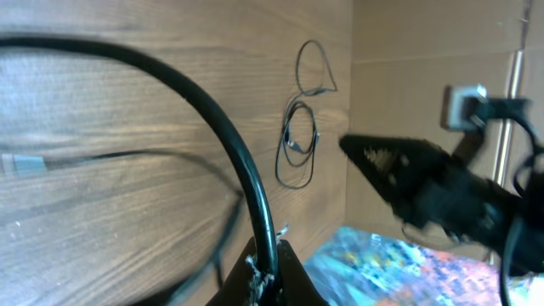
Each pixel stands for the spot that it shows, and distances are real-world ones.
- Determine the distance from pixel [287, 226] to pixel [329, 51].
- Approximately 50.1 cm.
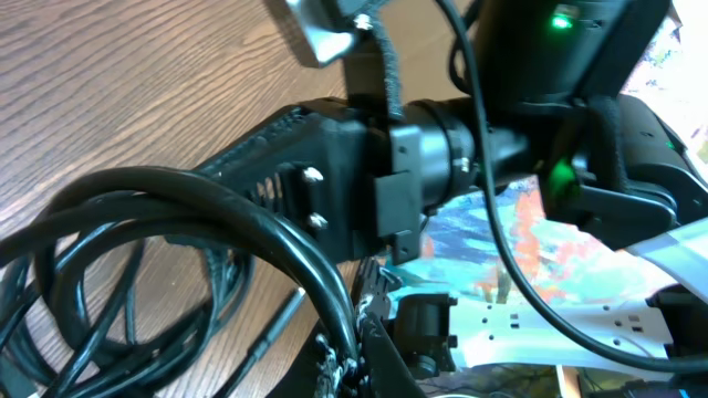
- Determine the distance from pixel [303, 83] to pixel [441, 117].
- Approximately 51.8 cm.
